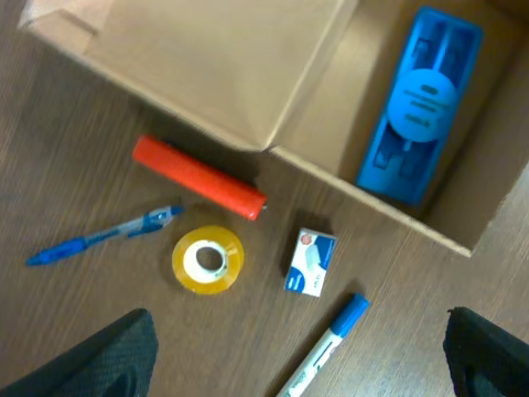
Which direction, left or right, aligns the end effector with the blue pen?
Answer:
left
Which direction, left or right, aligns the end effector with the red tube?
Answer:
left
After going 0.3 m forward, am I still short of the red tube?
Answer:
No
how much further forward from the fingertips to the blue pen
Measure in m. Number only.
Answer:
0.184
